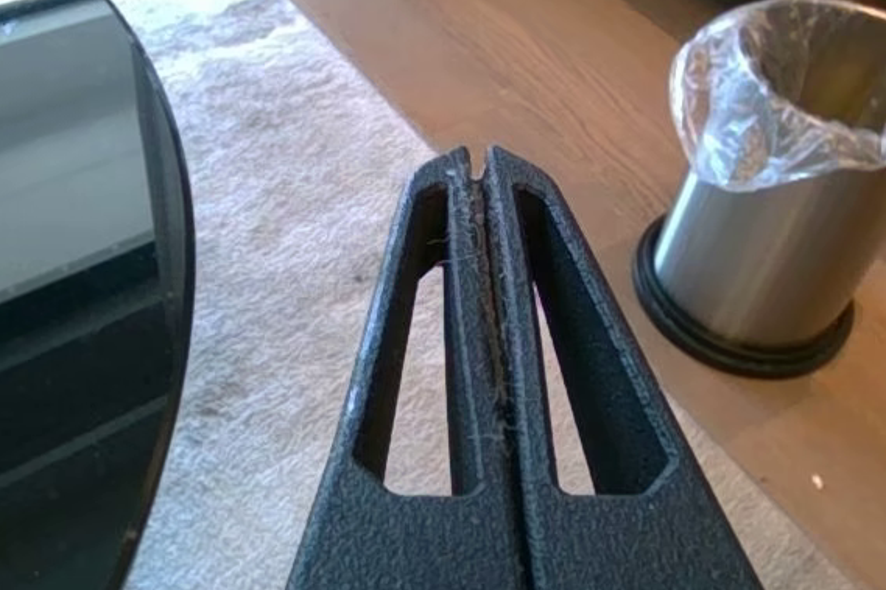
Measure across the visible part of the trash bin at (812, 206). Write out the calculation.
Real span ≈ 36.3 cm
Endpoints: (778, 375), (855, 3)
Apparent span = √((855 - 778)² + (375 - 3)²) = 380 px
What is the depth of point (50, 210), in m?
0.47
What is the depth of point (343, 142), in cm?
121.7
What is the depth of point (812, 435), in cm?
98.2
